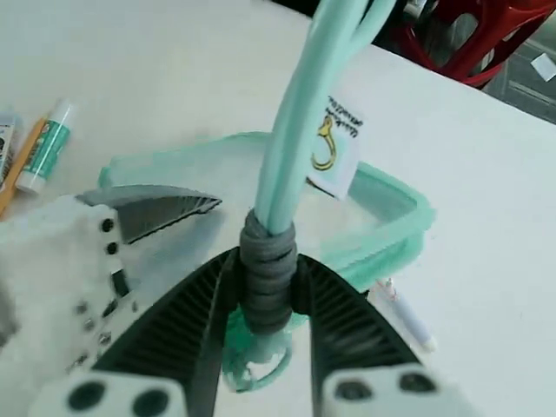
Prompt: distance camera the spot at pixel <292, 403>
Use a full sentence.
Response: From the lens, the spot at pixel <292, 403> is about 32.4 cm away.

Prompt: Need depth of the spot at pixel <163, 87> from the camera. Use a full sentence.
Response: Looking through the camera, the spot at pixel <163, 87> is about 36.5 cm away.

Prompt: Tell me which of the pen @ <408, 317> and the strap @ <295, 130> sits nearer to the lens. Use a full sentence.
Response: Comparing the pen @ <408, 317> with the strap @ <295, 130>, the nearer to the camera is the strap.

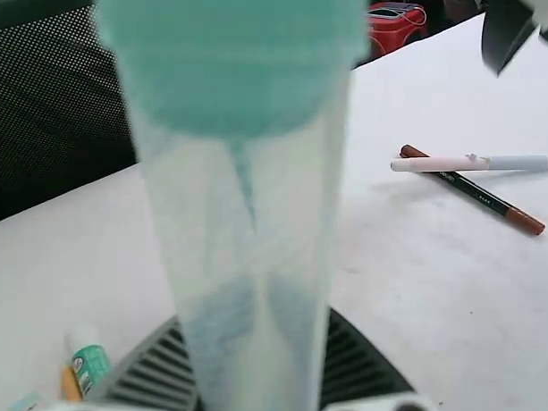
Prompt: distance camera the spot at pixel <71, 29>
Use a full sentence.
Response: From the lens, the spot at pixel <71, 29> is about 48.7 cm away.

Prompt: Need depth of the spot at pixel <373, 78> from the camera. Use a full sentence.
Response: Looking through the camera, the spot at pixel <373, 78> is about 48.8 cm away.

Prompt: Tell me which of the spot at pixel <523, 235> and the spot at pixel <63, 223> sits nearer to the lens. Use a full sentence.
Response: Comparing the spot at pixel <523, 235> with the spot at pixel <63, 223>, the nearer to the camera is the spot at pixel <523, 235>.

